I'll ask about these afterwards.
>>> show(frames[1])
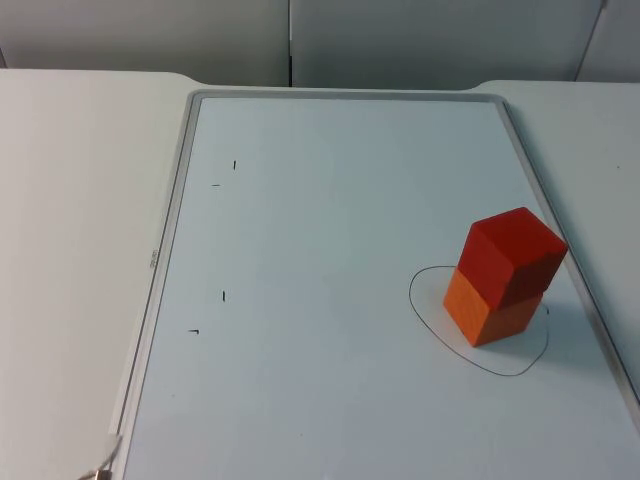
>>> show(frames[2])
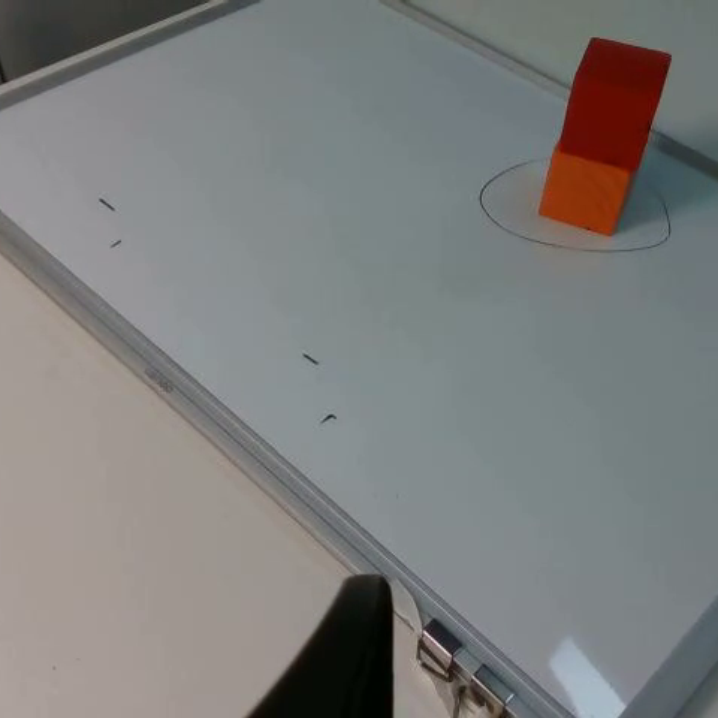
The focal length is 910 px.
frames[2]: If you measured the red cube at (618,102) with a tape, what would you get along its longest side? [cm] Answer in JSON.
{"value_cm": 6.8}
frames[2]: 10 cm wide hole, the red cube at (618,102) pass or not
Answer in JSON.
{"value": true}
